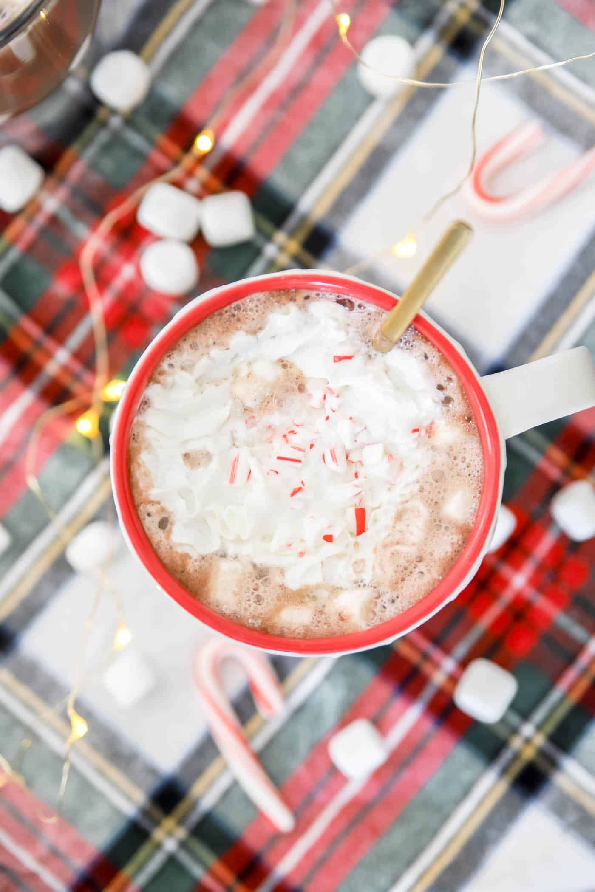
**Question:** The white marshmallow located at (485, 690) — depth? Answer in a sentence.
**Answer:** It's about 338 millimeters away.

**Question:** Compare the candy cane located at (233, 729) with the gold spoon located at (423, 286): which one is closer to the camera? Tell me briefly.
**Answer:** the gold spoon

**Question:** Pixel (551, 307) — depth? Answer in a sentence.
**Answer:** Its depth is about 346 millimeters.

